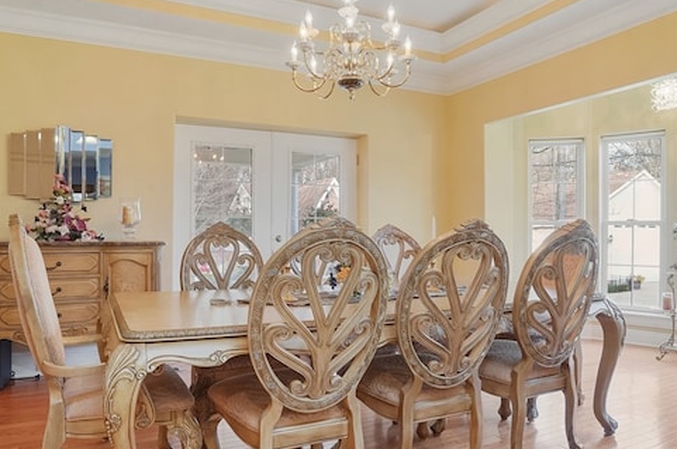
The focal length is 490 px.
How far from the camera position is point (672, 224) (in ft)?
17.2

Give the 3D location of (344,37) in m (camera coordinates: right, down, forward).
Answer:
(0.03, -0.99, 2.65)

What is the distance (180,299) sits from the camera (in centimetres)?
244

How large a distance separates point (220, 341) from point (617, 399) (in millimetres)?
2879

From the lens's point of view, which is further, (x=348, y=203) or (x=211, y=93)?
(x=348, y=203)

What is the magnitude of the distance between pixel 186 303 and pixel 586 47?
377 cm

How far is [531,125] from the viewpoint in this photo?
574cm

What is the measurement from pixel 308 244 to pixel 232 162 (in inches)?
123

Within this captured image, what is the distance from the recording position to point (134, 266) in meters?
3.48

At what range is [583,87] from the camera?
4182 millimetres

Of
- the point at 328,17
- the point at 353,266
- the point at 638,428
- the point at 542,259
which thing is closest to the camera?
the point at 353,266

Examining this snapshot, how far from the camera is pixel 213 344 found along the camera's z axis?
1.72 meters

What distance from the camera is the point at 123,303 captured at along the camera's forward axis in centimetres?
227

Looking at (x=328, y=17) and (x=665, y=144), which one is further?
(x=665, y=144)

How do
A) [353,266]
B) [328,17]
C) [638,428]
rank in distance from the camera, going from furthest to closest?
[328,17]
[638,428]
[353,266]

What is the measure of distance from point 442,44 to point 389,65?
2.25 meters

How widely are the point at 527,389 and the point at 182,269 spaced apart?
6.55 feet

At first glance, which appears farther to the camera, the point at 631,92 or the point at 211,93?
the point at 631,92

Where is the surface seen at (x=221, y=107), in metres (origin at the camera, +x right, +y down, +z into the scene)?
(-1.04, -1.03, 4.34)

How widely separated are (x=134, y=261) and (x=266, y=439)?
7.26 feet

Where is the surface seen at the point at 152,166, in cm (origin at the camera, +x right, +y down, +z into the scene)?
(-156, -48, 407)

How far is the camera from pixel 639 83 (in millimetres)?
3841

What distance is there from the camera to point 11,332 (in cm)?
311
